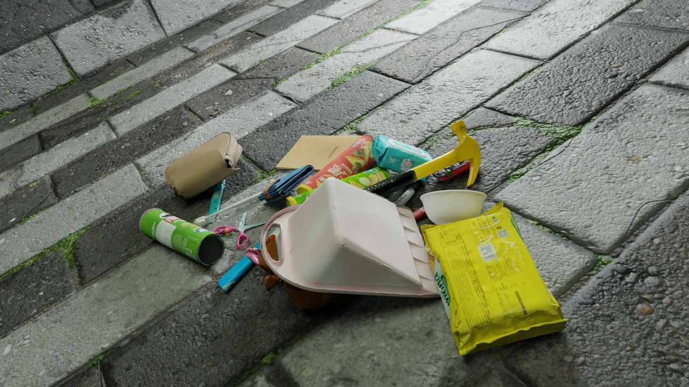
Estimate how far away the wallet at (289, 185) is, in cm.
111.8
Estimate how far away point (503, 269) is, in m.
0.72
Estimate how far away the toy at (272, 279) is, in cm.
89.0
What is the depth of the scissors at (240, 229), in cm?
109.5
